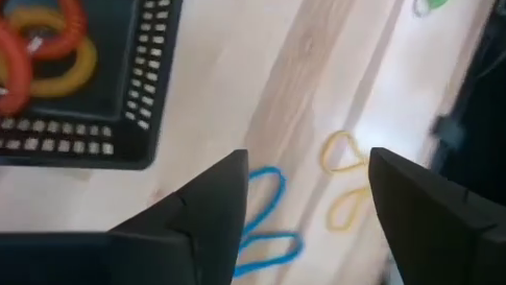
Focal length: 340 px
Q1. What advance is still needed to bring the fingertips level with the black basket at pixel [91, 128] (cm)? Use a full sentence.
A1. Measured along the approach axis, the fingertips are short of the black basket at pixel [91, 128] by 8.5 cm.

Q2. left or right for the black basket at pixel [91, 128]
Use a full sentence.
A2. In the photo, the black basket at pixel [91, 128] is found to the left of the gripper.

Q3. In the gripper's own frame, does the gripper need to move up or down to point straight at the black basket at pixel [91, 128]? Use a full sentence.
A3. To aim directly at the black basket at pixel [91, 128], the end effector must shift, in its own frame, down.

